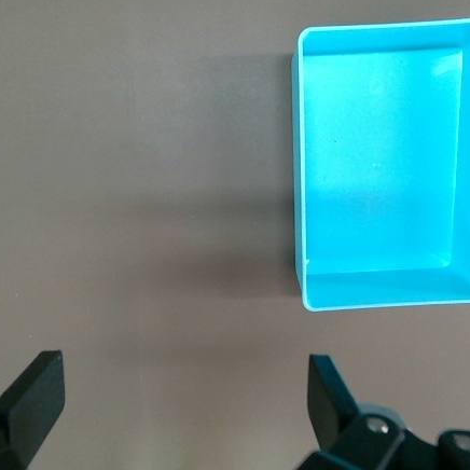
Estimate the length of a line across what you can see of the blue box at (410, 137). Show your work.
Physical size ≈ 32.1 cm
Opposite edges: (408, 22), (414, 304)
Apparent size = √((414 - 408)² + (304 - 22)²) = 282 px
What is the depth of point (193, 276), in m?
0.597
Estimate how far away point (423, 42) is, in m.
0.505
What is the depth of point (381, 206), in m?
0.575
